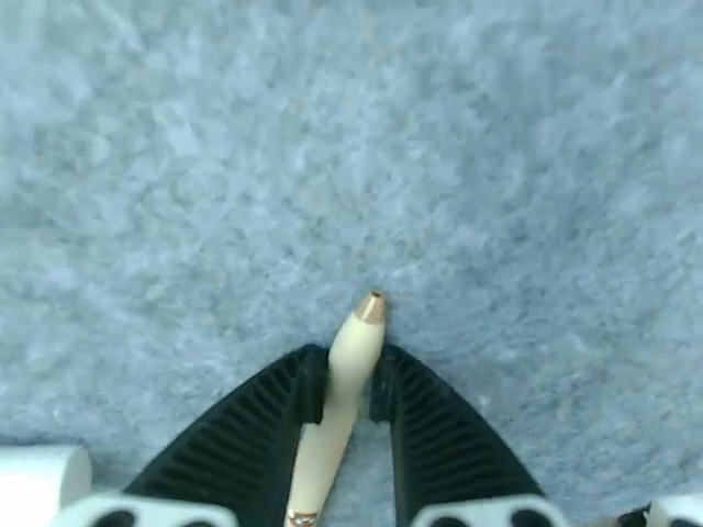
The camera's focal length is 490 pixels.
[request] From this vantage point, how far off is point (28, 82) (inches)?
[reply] Around 3.0 in.
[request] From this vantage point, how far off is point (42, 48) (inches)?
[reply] Around 2.9 in.
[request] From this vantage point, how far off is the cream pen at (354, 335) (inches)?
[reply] Around 4.2 in.
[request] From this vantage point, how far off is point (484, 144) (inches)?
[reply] Around 3.7 in.
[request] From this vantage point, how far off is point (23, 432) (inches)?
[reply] Around 4.6 in.
